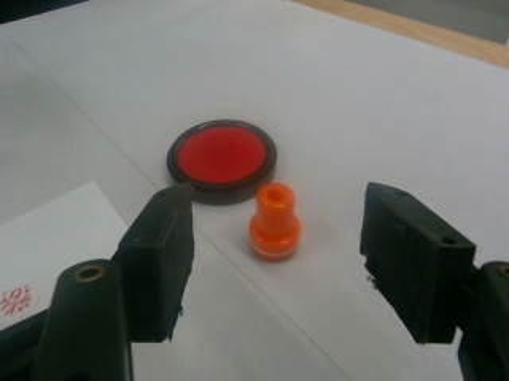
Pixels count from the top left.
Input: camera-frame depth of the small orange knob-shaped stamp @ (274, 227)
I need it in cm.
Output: approximately 16 cm
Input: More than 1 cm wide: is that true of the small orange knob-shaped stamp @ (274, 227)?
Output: yes
